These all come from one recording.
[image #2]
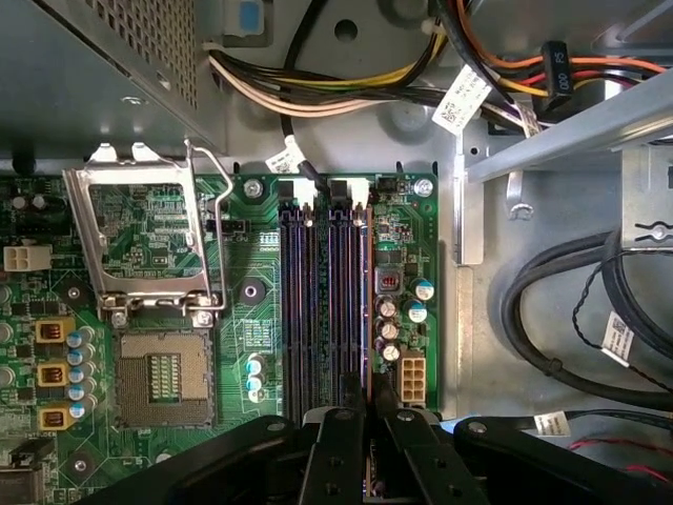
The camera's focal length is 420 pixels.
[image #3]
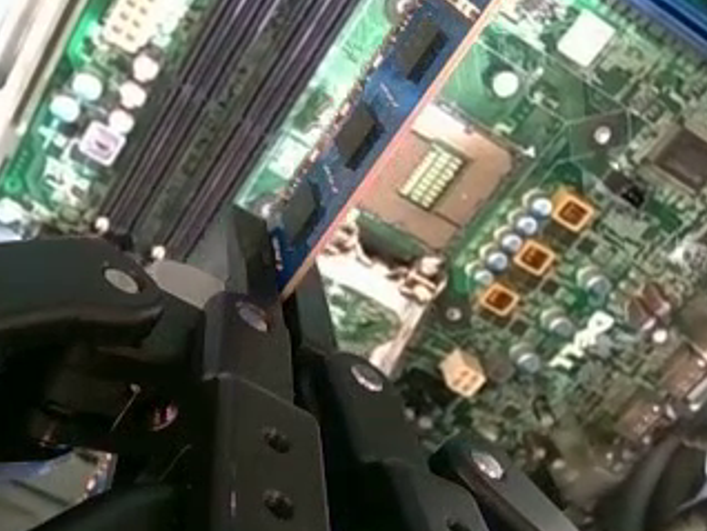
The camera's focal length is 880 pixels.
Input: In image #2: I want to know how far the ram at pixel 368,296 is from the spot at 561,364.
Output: Approximately 9.2 cm.
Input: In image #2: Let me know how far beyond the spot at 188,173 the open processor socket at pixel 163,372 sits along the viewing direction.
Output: Approximately 2.9 cm.
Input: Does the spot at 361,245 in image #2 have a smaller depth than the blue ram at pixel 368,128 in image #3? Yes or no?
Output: No.
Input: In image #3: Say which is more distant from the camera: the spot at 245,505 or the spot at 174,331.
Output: The spot at 174,331.
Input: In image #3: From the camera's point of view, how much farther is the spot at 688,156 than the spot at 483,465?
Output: Approximately 17.5 cm.
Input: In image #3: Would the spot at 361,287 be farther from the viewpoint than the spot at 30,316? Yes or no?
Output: Yes.
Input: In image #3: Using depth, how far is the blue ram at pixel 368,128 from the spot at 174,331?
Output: Approximately 4.7 cm.
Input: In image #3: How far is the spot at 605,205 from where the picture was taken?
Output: Approximately 30.1 cm.
